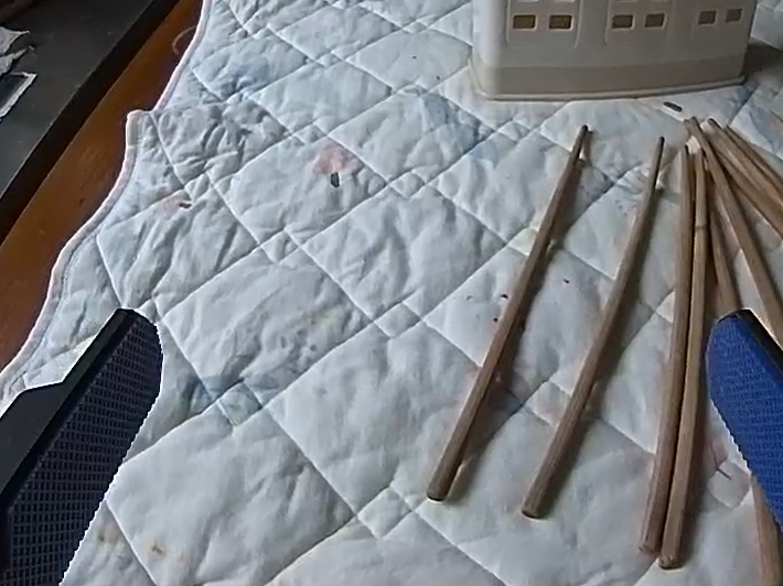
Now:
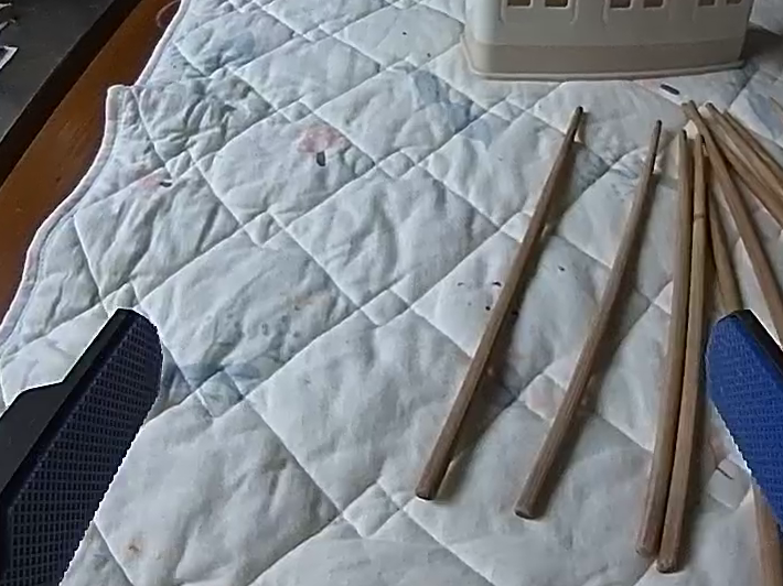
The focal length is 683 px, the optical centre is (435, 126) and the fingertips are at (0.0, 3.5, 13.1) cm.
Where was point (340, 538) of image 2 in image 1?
[354, 538]
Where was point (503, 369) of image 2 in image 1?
[510, 378]
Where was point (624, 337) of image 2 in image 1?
[627, 345]
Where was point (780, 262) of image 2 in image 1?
[779, 271]
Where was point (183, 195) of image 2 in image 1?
[202, 216]
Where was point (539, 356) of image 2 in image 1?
[545, 364]
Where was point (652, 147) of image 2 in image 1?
[654, 162]
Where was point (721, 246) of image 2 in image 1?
[722, 256]
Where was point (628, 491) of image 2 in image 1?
[630, 492]
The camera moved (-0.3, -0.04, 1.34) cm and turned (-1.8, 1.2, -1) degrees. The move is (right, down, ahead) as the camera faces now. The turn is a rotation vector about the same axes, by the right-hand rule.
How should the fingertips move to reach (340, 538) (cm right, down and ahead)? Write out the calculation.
Same point in image 1: (354, 538)
Lens distortion: noticeable, but triangulation still works here
With the camera's turn undone = (354, 538) rotated by (1.8, -1.2, 1) degrees = (334, 509)
Parallax in y = 509 - 538 = -29 px
Pixels from centre = 509 - 126 = 383 px
Depth = (focal length * move down - pixels from centre * move ahead) / parallax = (683 * (-0.04) - 383 * 1.34) / (-29) = (-27.32 - 513.22) / (-29) = -540.54 / (-29) = 18.6 cm
Right of the camera: about -3.0 cm
Down from the camera: about 13.0 cm
From the fingertips = (right, down, depth) - fingertips = (-3.0, 13.0, 18.6) - (0.0, 3.5, 13.1) = (-3.0, 9.5, 5.5) cm
Would the fingertips close on that exact spot? no
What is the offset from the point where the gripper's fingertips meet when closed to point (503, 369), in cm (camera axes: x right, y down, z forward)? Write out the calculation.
Same point in image 1: (510, 378)
Lens distortion: too large to triangulate
Depth: about 24.9 cm
Right of the camera: about 2.6 cm
Down from the camera: about 9.3 cm
From the fingertips = (right, down, depth) - fingertips = (2.6, 9.3, 24.9) - (0.0, 3.5, 13.1) = (2.6, 5.8, 11.8) cm
Would the fingertips close on that exact spot? no
